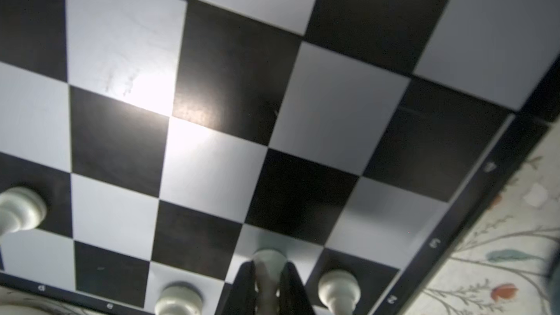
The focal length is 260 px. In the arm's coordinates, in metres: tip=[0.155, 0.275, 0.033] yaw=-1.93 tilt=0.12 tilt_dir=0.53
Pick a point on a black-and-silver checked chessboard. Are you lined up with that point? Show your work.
Black-and-silver checked chessboard: at (244, 76)
Going straight down, the gripper lands at: (266, 277)
Gap right in the picture ≈ -0.007 m
Gap up in the picture ≈ 0.067 m
Picture right, in the arm's axes = (cos(yaw), sin(yaw)) = (cos(-1.93), sin(-1.93)) = (-0.352, -0.936)
Picture up, in the arm's axes = (-sin(yaw), cos(yaw)) = (0.936, -0.352)
Move = gap right * picture right + gap up * picture up = -0.007 * (-0.352, -0.936) + 0.067 * (0.936, -0.352) = (0.065, -0.017) m
Target = tip + move = (0.155, 0.275) + (0.065, -0.017) = (0.220, 0.258) m
Distance to move = sqrt(0.065^2 + (-0.017)^2) = 0.067 m
Lined up (within 0.02 m)? 0.067 >= 0.02, so no
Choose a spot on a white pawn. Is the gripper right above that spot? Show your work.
White pawn: at (19, 213)
Going straight down, the gripper lands at: (266, 277)
Gap right in the picture ≈ -0.087 m
Gap up in the picture ≈ 0.022 m
Picture right, in the arm's axes = (cos(yaw), sin(yaw)) = (cos(-1.93), sin(-1.93)) = (-0.352, -0.936)
Picture up, in the arm's axes = (-sin(yaw), cos(yaw)) = (0.936, -0.352)
Move = gap right * picture right + gap up * picture up = -0.087 * (-0.352, -0.936) + 0.022 * (0.936, -0.352) = (0.051, 0.074) m
Target = tip + move = (0.155, 0.275) + (0.051, 0.074) = (0.206, 0.349) m
Distance to move = sqrt(0.051^2 + 0.074^2) = 0.090 m
Lined up (within 0.02 m)? 0.090 >= 0.02, so no
